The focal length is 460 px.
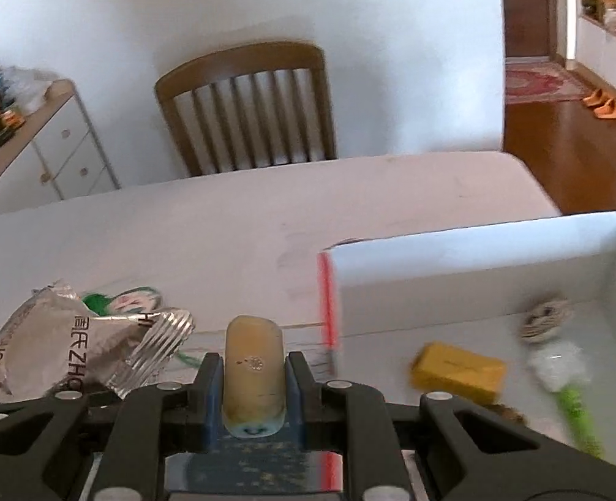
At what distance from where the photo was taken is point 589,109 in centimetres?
212.9

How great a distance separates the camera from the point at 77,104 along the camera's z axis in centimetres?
120.8

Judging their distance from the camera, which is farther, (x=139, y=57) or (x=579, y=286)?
(x=139, y=57)

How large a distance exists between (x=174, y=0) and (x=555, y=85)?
2286 mm

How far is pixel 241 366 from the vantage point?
13.1 centimetres

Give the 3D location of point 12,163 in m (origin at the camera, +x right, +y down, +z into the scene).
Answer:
(-0.679, -0.208, 0.892)

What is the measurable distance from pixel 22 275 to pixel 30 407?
0.617 metres

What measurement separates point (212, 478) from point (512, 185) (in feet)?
1.589

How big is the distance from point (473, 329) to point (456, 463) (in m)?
0.363

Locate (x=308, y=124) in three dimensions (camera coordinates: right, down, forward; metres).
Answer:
(0.007, -0.345, 1.224)

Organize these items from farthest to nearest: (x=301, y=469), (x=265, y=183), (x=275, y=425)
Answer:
1. (x=265, y=183)
2. (x=301, y=469)
3. (x=275, y=425)

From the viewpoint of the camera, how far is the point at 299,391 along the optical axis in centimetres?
10.9

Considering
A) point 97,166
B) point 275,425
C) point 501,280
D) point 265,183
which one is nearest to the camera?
point 275,425

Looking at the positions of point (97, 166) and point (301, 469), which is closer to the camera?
point (301, 469)

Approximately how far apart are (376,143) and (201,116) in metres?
0.538

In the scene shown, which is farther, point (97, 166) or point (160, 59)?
point (97, 166)

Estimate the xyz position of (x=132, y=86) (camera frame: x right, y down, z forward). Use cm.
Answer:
(-50.9, -49.3, 122.8)

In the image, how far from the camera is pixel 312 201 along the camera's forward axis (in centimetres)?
58.9

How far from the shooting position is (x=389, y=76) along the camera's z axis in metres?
1.246

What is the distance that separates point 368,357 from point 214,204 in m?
0.327

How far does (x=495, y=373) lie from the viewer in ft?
1.087

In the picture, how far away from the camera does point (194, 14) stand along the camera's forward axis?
43.44 inches

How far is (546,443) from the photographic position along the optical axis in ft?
0.223
